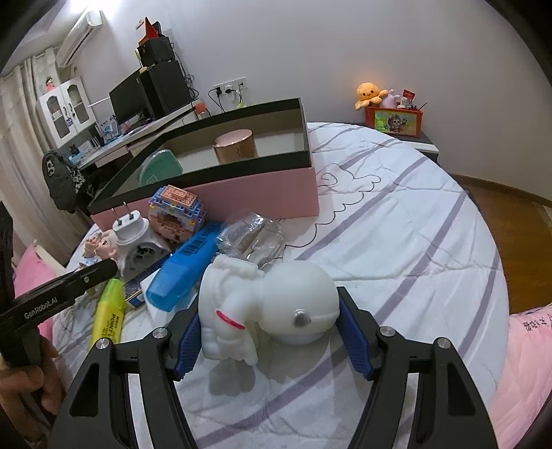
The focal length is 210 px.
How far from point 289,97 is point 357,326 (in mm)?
1408

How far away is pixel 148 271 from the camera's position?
15.8 centimetres

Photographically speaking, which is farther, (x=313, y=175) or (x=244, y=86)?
(x=244, y=86)

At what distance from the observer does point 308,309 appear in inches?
3.32

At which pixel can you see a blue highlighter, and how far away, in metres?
[186, 272], 0.121 metres

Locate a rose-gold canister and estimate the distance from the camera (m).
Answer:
(235, 146), 0.195 m

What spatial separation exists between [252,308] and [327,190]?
147 mm

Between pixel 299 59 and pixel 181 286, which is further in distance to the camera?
pixel 299 59

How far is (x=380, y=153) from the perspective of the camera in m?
0.227

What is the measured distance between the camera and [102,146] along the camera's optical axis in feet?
5.435

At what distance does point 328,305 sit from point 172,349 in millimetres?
66

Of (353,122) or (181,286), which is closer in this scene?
(181,286)

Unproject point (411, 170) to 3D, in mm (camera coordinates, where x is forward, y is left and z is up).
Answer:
(191, -156, 74)

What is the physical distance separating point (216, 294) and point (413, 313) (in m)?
0.110

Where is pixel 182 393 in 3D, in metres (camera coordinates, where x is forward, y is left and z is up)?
(0.095, 0.054, -0.095)

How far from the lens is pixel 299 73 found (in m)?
0.999

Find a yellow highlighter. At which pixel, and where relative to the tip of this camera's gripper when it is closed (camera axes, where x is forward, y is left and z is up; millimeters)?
(108, 316), offset (-3, 133, -28)

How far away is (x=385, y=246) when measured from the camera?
5.43 inches

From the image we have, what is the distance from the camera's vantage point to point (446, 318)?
0.288 feet

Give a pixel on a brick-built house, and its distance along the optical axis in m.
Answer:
(177, 214), 0.158 m

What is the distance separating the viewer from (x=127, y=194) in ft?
0.585
